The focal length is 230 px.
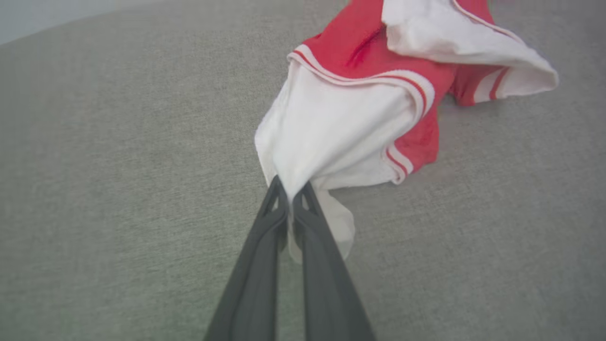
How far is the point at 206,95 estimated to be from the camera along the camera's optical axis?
179mm

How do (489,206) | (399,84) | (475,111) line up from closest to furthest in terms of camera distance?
(399,84) → (489,206) → (475,111)

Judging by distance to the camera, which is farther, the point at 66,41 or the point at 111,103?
the point at 66,41

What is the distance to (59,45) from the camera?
9.18 inches

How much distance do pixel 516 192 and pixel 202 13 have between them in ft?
1.036

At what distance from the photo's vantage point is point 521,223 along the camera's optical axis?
13.3cm

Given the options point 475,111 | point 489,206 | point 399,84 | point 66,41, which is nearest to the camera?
point 399,84

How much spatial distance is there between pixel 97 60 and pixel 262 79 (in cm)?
16.7

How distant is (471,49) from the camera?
0.112 metres

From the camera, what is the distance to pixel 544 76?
0.122 m

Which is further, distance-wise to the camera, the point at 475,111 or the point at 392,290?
the point at 475,111

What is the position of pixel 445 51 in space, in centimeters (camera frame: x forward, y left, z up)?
(11.6, -7.4, 5.8)

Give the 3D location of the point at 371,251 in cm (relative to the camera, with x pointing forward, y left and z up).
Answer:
(12.9, -3.9, -4.9)

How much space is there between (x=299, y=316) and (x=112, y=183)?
0.144 m

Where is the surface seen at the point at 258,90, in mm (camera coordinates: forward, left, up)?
(179, 33, 57)

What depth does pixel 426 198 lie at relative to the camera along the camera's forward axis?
0.459 ft

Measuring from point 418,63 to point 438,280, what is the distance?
0.117 m

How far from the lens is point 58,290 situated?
124 mm

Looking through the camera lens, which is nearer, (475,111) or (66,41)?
(475,111)

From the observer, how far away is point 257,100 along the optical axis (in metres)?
0.174

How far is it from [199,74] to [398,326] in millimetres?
221

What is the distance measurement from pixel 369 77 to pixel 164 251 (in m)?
0.149

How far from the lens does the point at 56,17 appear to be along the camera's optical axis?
0.278 meters
